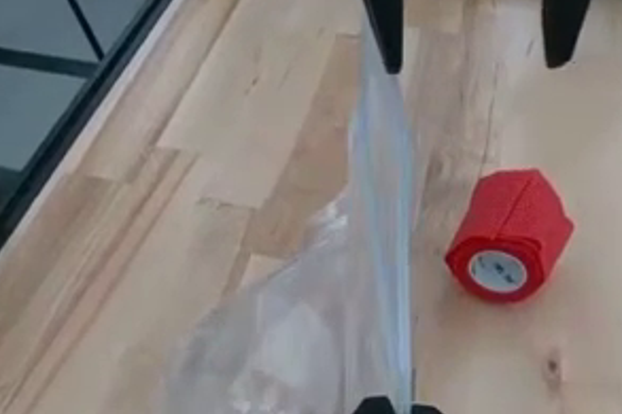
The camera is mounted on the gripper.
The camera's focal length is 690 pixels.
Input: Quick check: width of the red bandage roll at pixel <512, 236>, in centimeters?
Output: 5.0 centimeters
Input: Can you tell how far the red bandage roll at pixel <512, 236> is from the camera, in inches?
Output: 13.1 inches
